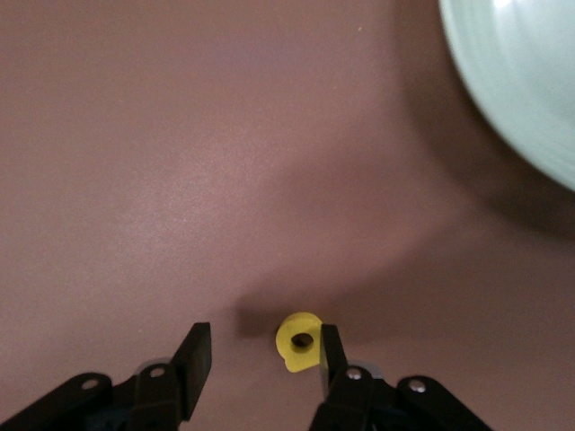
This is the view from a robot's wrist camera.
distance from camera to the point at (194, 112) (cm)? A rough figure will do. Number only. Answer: 17
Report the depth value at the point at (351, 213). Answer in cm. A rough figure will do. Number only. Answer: 17
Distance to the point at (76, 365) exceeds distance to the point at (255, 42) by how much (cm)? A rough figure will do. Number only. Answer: 3
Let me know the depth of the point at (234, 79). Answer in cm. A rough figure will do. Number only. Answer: 16
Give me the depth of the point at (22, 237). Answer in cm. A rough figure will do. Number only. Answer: 19
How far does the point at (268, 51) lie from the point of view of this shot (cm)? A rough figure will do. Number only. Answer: 16
